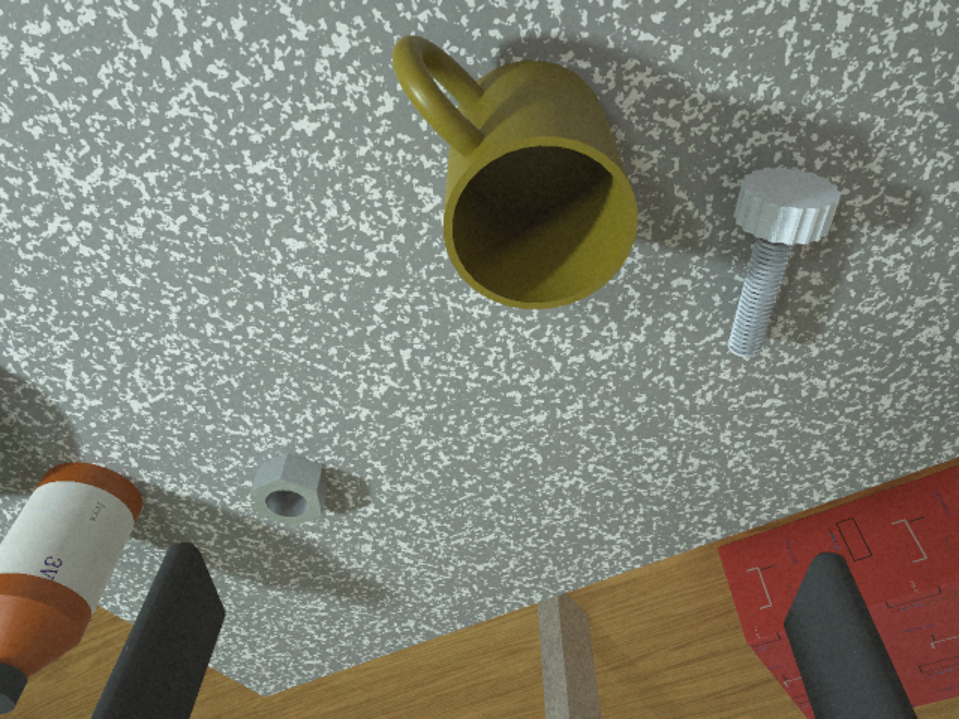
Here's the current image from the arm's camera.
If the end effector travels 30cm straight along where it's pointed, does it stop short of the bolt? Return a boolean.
false
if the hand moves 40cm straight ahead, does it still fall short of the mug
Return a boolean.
false
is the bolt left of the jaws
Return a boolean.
false
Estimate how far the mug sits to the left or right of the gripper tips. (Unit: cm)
1.1cm to the right
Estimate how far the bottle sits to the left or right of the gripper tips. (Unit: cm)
23.2cm to the left
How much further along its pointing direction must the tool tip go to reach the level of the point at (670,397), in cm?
22.8cm
